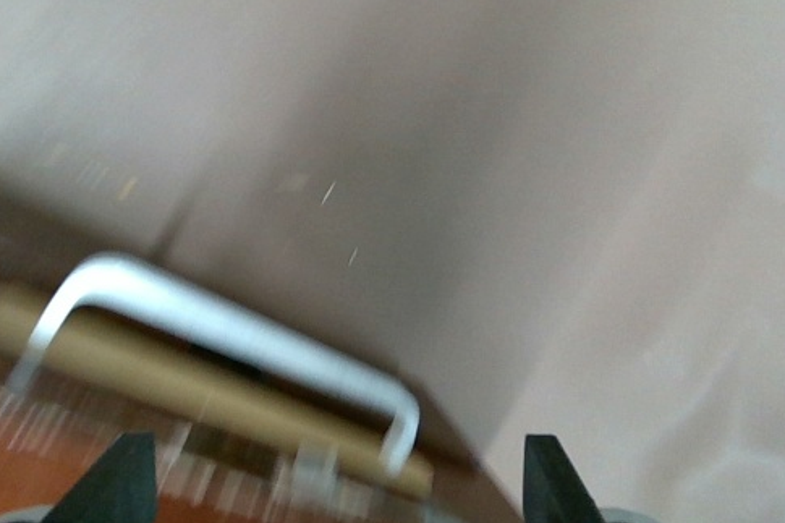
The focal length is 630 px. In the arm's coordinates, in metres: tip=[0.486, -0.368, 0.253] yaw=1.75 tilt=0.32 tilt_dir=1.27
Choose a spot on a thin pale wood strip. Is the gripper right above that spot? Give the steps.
Thin pale wood strip: pixel (183, 376)
Going straight down, the gripper lands at: (250, 221)
Error right in the image ≈ -0.042 m
Error up in the image ≈ -0.018 m
Image right, in the arm's axes = (cos(yaw), sin(yaw)) = (cos(1.75), sin(1.75)) = (-0.178, 0.984)
Image up, in the arm's axes = (-sin(yaw), cos(yaw)) = (-0.984, -0.178)
Move = error right · image right + error up · image up = -0.042 · (-0.178, 0.984) + (-0.018) · (-0.984, -0.178) = (0.025, -0.038) m
Goal = tip + move = (0.486, -0.368) + (0.025, -0.038) = (0.511, -0.406) m
Distance to move = √(0.025² + (-0.038)²) = 0.045 m
Lined up (within 0.02 m)? 0.045 ≥ 0.02, so no
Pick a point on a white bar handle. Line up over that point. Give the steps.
White bar handle: pixel (238, 332)
Going straight down, the gripper lands at: (250, 221)
Error right in the image ≈ -0.019 m
Error up in the image ≈ -0.014 m
Image right, in the arm's axes = (cos(yaw), sin(yaw)) = (cos(1.75), sin(1.75)) = (-0.178, 0.984)
Image up, in the arm's axes = (-sin(yaw), cos(yaw)) = (-0.984, -0.178)
Move = error right · image right + error up · image up = -0.019 · (-0.178, 0.984) + (-0.014) · (-0.984, -0.178) = (0.017, -0.016) m
Goal = tip + move = (0.486, -0.368) + (0.017, -0.016) = (0.503, -0.384) m
Distance to move = √(0.017² + (-0.016)²) = 0.023 m
Lined up before the move (within 0.02 m)? 0.023 ≥ 0.02, so no
